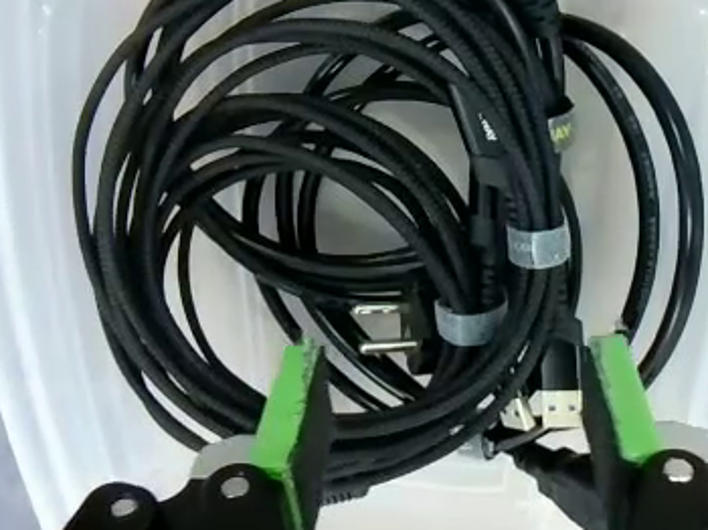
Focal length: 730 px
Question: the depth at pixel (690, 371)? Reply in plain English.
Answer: Close to 174 millimetres.

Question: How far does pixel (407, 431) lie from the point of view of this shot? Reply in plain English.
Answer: Somewhere near 225 millimetres.

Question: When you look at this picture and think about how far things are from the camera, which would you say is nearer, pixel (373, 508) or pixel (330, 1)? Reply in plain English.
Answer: Pretty sure it's pixel (330, 1).

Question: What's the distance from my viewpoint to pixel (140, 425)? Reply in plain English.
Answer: Close to 285 millimetres.

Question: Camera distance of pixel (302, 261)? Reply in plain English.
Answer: That's 261 millimetres.

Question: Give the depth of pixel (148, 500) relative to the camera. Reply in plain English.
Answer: 104 millimetres, roughly.

